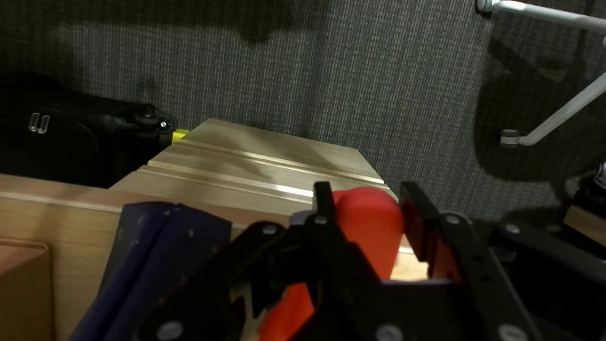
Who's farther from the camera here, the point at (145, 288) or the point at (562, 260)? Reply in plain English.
Looks like the point at (145, 288).
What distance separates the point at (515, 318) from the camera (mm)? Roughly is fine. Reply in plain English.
Close to 73 mm.
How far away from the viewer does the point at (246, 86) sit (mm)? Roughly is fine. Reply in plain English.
Maybe 919 mm.
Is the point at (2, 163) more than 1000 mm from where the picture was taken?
No
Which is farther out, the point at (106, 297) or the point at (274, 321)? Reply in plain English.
The point at (274, 321) is more distant.
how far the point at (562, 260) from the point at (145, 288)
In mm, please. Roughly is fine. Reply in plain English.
Around 138 mm, point to point.
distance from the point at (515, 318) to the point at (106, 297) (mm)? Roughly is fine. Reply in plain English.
It comes to 123 mm.
